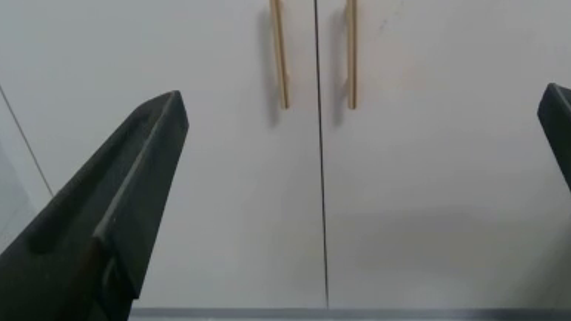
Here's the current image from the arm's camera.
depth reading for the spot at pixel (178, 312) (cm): 94.7
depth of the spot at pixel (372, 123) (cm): 58.1
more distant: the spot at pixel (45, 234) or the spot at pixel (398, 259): spot at pixel (398, 259)
